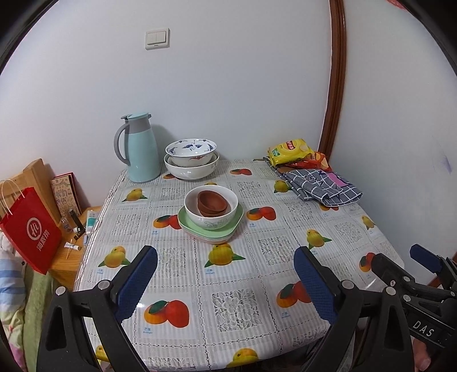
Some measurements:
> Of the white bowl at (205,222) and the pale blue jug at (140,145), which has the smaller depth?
white bowl
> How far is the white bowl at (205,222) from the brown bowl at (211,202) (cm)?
7.7
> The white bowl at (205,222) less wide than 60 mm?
nope
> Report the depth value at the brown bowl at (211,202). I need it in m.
0.422
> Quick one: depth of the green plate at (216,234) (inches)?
14.9
